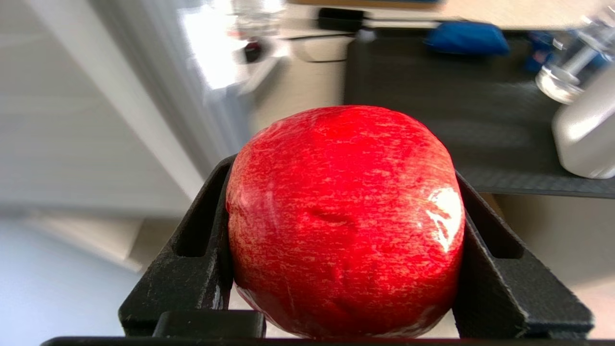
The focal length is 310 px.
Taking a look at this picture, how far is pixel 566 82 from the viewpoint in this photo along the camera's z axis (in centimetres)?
45.1

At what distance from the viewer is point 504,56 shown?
50.7 cm

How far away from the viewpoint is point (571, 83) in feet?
1.467

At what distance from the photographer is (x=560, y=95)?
17.72 inches

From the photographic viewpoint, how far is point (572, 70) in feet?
1.456

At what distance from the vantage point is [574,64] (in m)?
0.441

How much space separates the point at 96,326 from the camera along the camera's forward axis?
0.885 m

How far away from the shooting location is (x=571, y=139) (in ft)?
1.206

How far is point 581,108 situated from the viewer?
1.192 ft
